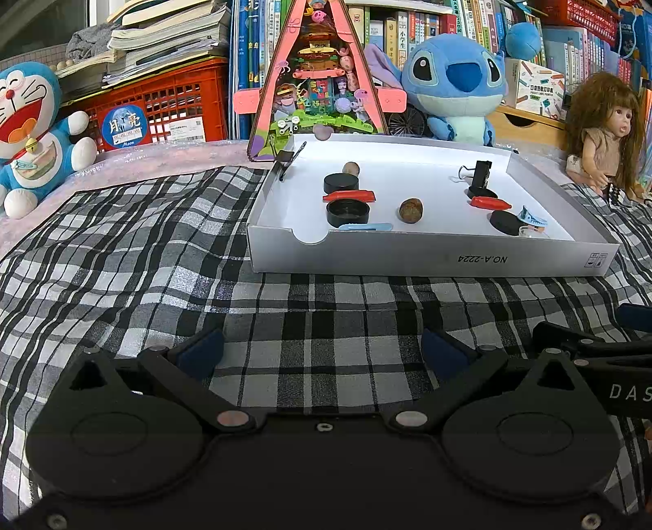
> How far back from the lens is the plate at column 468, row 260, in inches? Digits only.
Not in this picture.
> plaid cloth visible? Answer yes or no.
Yes.
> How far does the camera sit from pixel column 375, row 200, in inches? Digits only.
10.4
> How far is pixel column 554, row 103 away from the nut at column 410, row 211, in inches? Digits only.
18.8
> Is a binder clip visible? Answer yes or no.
Yes.
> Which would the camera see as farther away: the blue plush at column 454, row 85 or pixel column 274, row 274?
blue plush at column 454, row 85
